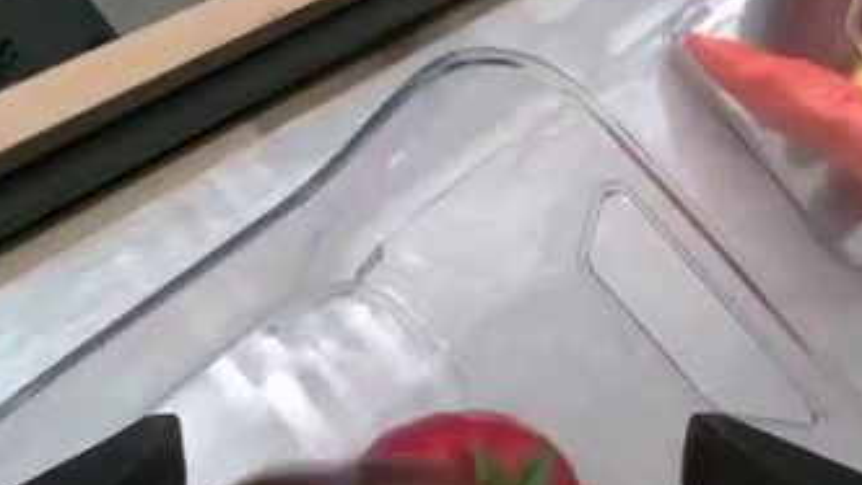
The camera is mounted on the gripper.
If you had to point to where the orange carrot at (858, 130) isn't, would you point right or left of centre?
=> left
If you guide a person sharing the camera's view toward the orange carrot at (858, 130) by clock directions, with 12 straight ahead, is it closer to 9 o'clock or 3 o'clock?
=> 3 o'clock
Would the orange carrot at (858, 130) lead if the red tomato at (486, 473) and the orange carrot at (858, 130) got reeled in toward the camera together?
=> no
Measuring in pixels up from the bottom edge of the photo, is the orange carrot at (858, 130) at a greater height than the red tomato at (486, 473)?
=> yes
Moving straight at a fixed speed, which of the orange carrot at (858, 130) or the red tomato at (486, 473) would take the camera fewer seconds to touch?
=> the red tomato
